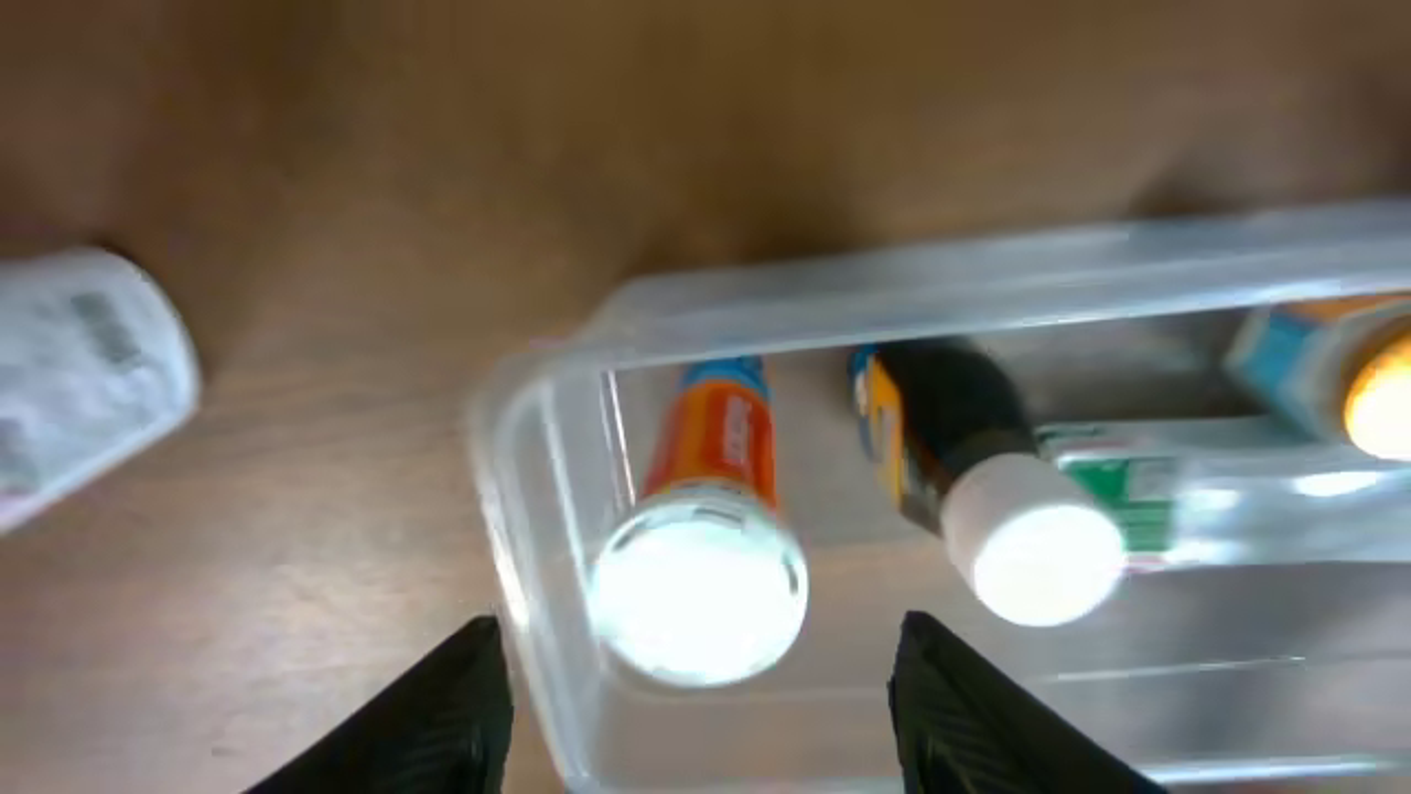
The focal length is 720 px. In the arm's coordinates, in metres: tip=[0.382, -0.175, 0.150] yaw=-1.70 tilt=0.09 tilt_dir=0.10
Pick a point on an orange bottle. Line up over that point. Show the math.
Orange bottle: at (695, 578)
Going straight down, the gripper lands at: (704, 573)
Offset right in the picture ≈ -0.001 m
Offset up in the picture ≈ -0.001 m
Picture right, in the arm's axes = (cos(yaw), sin(yaw)) = (cos(-1.70), sin(-1.70)) = (-0.129, -0.992)
Picture up, in the arm's axes = (-sin(yaw), cos(yaw)) = (0.992, -0.129)
Move = offset right · picture right + offset up · picture up = -0.001 · (-0.129, -0.992) + (-0.001) · (0.992, -0.129) = (-0.001, 0.001) m
Goal = tip + move = (0.382, -0.175) + (-0.001, 0.001) = (0.381, -0.174) m
Distance to move = √((-0.001)² + 0.001²) = 0.001 m
Already lined up (within 0.02 m)? 0.001 < 0.02, so yes
